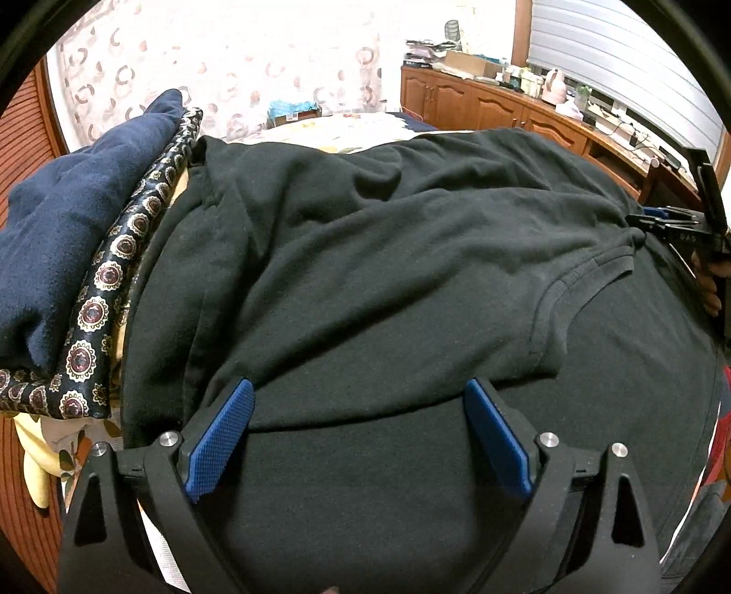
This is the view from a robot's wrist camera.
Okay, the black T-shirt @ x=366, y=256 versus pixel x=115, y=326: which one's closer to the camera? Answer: Pixel x=115, y=326
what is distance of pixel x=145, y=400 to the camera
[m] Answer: 0.080 m
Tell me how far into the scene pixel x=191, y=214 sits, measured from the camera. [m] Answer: 0.127 m
